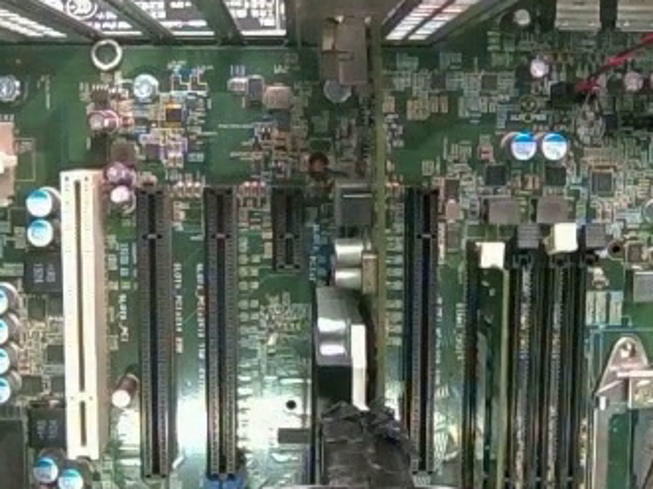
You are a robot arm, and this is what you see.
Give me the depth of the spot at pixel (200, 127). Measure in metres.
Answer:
0.235 m
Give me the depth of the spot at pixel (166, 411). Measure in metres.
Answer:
0.244 m
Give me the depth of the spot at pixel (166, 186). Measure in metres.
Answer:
0.237 m
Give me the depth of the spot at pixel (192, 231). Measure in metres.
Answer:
0.239 m
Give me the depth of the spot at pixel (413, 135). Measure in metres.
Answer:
0.238 m
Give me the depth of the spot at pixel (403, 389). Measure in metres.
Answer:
0.246 m
